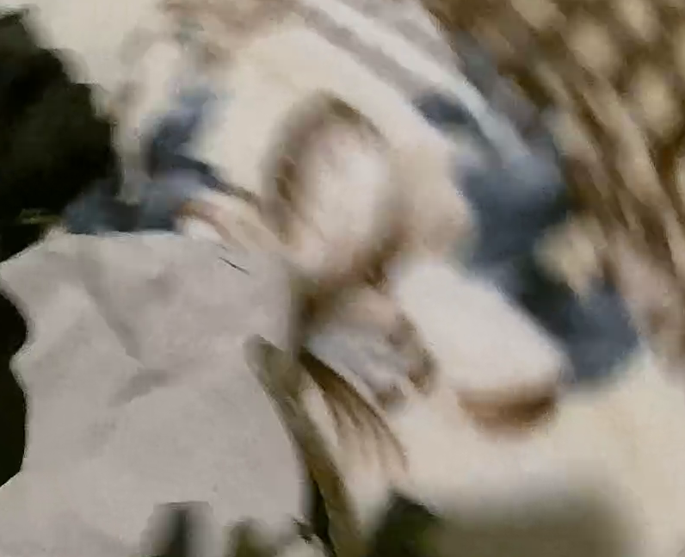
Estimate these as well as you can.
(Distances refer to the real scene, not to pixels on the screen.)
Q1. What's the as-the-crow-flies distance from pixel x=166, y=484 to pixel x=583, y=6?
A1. about 23.6cm

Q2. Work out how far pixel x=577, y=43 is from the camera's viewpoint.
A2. about 17.0cm

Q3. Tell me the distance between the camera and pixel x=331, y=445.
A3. about 16.5cm

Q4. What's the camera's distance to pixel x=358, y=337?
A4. about 17.2cm

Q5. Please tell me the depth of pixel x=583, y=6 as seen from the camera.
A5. about 17.3cm

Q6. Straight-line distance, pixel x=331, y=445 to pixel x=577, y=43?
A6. about 17.2cm

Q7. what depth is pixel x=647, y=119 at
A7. about 15.7cm

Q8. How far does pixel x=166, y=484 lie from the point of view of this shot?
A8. about 15.9cm

